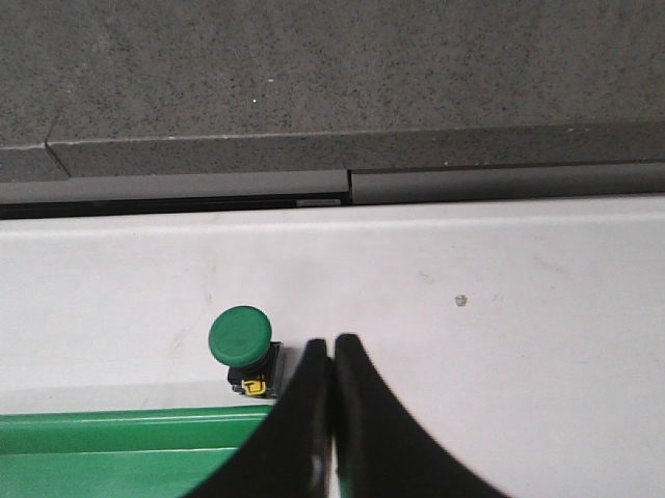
- How far from the surface at column 253, row 177 is the surface at column 72, row 182 in inches? A rough figure will do.
- ~6 inches
- Estimate the camera's range to the surface at column 253, row 177. Use inches. A rough figure will do.
- ~17 inches
- Taking depth into account, what's the distance between the surface at column 104, row 288 and the surface at column 496, row 321 in inches? A rough figure will do.
- ~12 inches
- Estimate the camera's range to the surface at column 72, row 182. Use inches. A rough figure will do.
- ~17 inches
- how far is it the surface at column 583, row 287 to the surface at column 529, row 247
Use inches. A rough figure will do.
- ~2 inches
